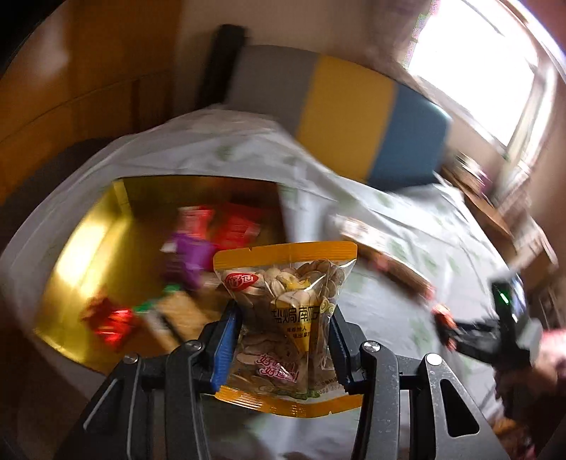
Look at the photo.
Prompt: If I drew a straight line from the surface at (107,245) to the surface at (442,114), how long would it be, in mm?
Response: 1338 mm

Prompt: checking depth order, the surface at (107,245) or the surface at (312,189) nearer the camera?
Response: the surface at (107,245)

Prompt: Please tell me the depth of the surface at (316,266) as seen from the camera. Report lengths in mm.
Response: 105 mm

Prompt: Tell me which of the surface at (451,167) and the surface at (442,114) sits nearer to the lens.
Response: the surface at (442,114)

